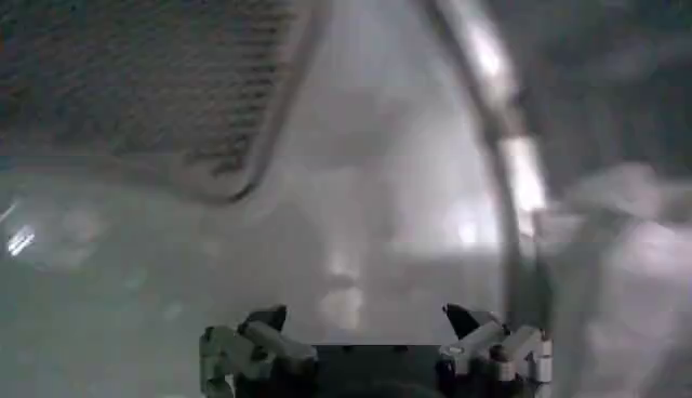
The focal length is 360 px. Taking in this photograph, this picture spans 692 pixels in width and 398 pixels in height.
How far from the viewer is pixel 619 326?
20.4cm

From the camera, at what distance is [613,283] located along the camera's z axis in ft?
0.672

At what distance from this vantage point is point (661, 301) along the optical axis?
19.8 centimetres

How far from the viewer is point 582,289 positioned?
0.695 feet

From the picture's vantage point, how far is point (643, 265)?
0.200 metres

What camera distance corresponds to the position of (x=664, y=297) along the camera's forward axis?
0.198 metres

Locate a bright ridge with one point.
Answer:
(508, 162)

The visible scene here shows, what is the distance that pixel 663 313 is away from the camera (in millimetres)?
198
